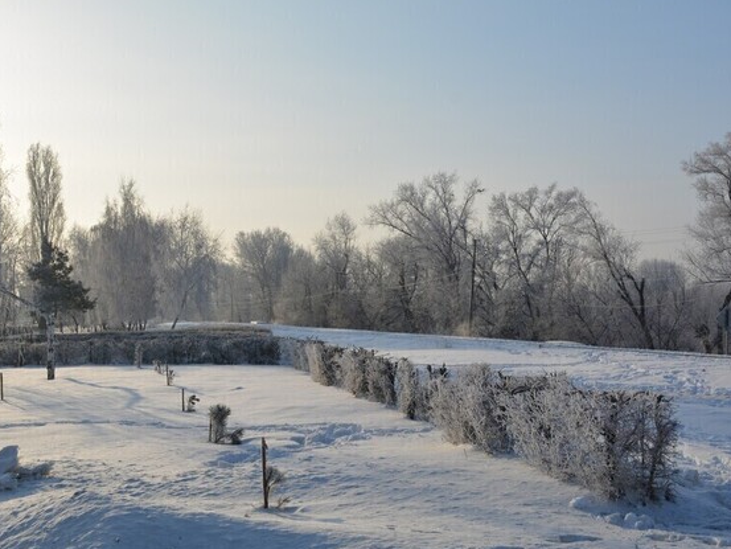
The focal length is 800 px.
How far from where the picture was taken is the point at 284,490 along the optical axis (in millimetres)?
9671

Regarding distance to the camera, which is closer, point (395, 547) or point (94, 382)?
point (395, 547)

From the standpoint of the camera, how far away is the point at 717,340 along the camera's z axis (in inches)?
1736

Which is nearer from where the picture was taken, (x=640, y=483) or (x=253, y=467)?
(x=640, y=483)

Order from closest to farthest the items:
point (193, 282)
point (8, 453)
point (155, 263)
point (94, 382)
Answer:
point (8, 453) → point (94, 382) → point (155, 263) → point (193, 282)

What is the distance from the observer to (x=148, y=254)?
51640 mm

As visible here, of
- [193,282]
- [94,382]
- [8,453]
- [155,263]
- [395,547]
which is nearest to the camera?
[395,547]

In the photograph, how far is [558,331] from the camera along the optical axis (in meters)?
52.6

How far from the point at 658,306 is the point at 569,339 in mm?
5805

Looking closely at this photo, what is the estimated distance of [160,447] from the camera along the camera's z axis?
42.1ft

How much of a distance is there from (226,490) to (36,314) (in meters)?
23.3

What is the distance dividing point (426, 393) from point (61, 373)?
70.0 feet

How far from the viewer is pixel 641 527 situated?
7945mm

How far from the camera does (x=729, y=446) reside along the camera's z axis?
11606mm

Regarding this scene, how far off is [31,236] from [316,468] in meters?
43.7

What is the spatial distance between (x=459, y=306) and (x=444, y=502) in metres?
46.7

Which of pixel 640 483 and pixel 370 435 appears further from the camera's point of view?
pixel 370 435

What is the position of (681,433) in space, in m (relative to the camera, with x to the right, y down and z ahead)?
(4.80, 2.41, 12.43)

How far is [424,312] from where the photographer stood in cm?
5924

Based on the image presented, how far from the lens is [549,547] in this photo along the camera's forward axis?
695 cm

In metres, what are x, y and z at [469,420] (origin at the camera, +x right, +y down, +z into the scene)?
(1.56, 2.18, 12.09)

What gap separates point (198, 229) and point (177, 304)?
308 inches

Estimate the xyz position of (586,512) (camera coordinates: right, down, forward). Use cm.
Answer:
(230, 249, 851)
